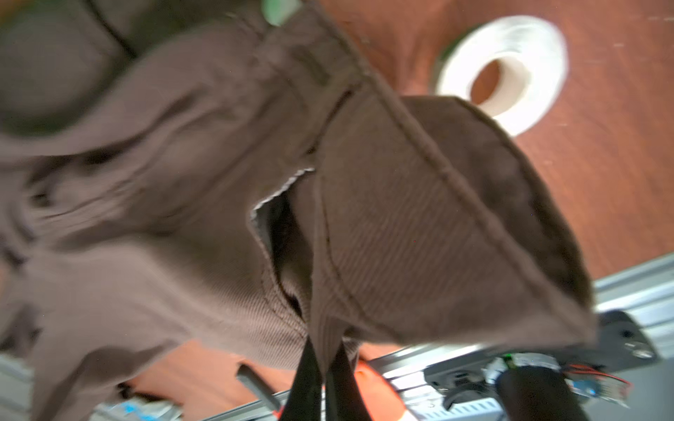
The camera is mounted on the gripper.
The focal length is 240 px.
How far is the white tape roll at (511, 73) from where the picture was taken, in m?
The depth is 0.123 m.
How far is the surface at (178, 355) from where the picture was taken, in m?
The depth is 0.387 m.
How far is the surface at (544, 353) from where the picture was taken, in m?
The depth is 0.233 m.
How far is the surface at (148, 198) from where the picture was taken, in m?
The depth is 0.181 m.
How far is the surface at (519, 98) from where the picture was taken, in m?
The depth is 0.117 m.
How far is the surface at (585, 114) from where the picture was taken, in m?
The depth is 0.136 m.
